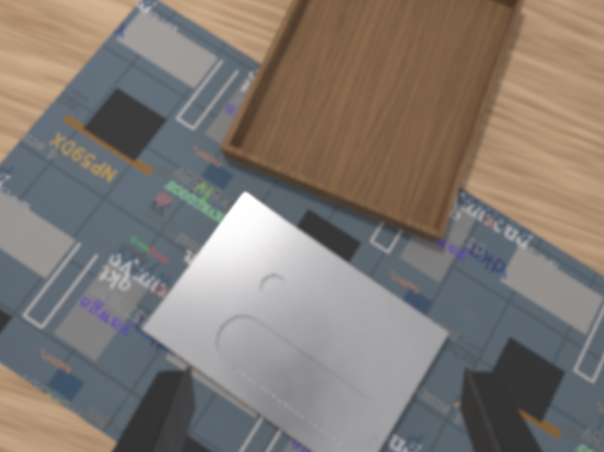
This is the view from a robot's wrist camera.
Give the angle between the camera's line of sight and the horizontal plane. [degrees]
78 deg
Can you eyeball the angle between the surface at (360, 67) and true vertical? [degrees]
90 deg
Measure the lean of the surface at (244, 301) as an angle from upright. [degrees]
90 deg
